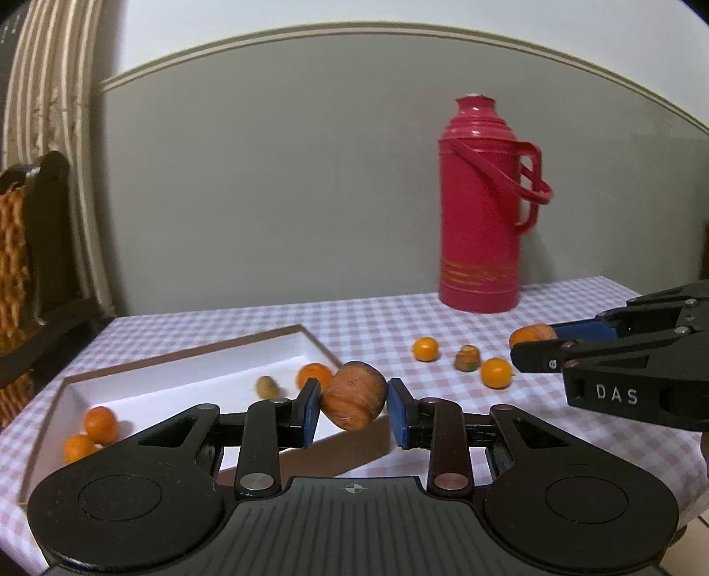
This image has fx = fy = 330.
- Is the spot at pixel (x=302, y=141) less than 0.3 meters away from where the picture was taken? Answer in JSON.
- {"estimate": false}
- Which has more distance from the camera: the spot at pixel (x=508, y=136) or the spot at pixel (x=436, y=230)? Answer in JSON.
- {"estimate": "spot at pixel (x=436, y=230)"}
- Which is more close to camera, the spot at pixel (x=455, y=64) or the spot at pixel (x=570, y=285)? Answer in JSON.
- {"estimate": "spot at pixel (x=455, y=64)"}
